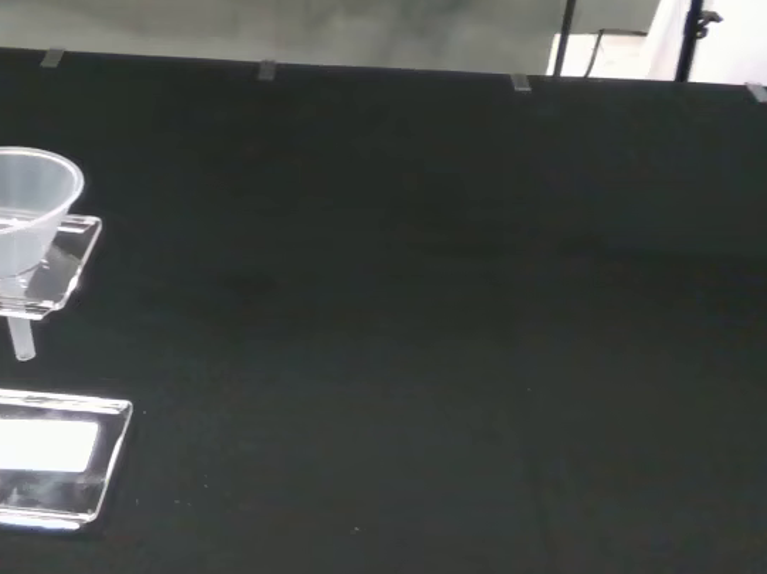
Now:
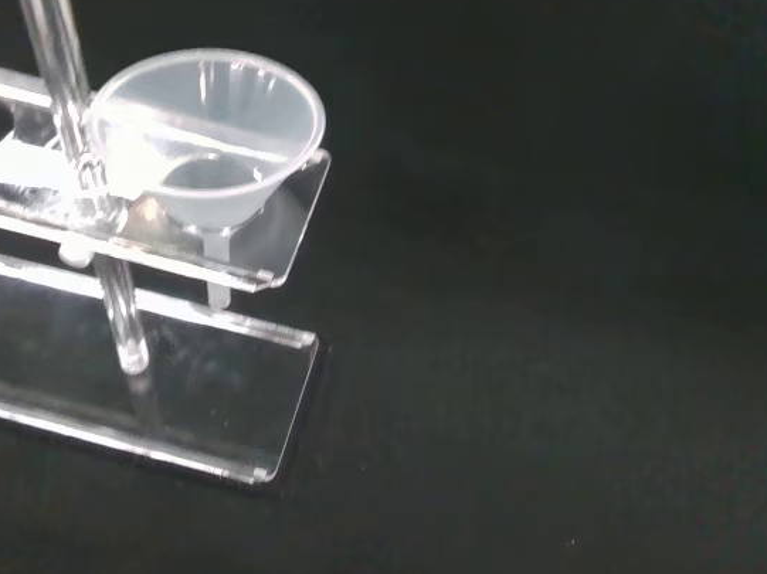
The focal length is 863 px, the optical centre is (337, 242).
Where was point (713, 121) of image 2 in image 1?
[452, 204]
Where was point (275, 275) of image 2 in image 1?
[55, 302]
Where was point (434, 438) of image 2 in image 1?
[235, 466]
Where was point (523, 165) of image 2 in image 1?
[303, 252]
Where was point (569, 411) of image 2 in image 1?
[347, 429]
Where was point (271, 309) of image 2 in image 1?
[90, 388]
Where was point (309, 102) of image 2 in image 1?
[72, 175]
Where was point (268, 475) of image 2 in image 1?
[90, 517]
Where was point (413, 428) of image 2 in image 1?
[217, 461]
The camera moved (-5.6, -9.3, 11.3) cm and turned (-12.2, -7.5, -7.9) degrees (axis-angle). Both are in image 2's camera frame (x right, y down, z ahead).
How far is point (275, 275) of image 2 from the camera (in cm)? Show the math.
Match in image 1: (55, 302)
Lens distortion: small
With the camera's turn undone = (55, 302) rotated by (12.2, 7.5, 7.9) degrees = (180, 88)
Disparity in y = 88 - 275 = -187 px
Pixels from centre = 88 - 242 = -154 px
Depth = (focal length * move down - pixels from centre * move ahead) / disparity = (863 * (-9.3) - (-154) * 11.3) / (-187) = (-8025.9 - (-1740.2)) / (-187) = -6285.7 / (-187) = 33.6 cm
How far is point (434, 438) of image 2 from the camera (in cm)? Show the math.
Match in image 1: (235, 466)
Lens distortion: small
With the camera's turn undone = (235, 466) rotated by (12.2, 7.5, 7.9) degrees = (334, 269)
Disparity in y = 269 - 438 = -169 px
Pixels from centre = 269 - 242 = 27 px
Depth = (focal length * move down - pixels from centre * move ahead) / disparity = (863 * (-9.3) - 27 * 11.3) / (-169) = (-8025.9 - 305.1) / (-169) = -8331 / (-169) = 49.3 cm
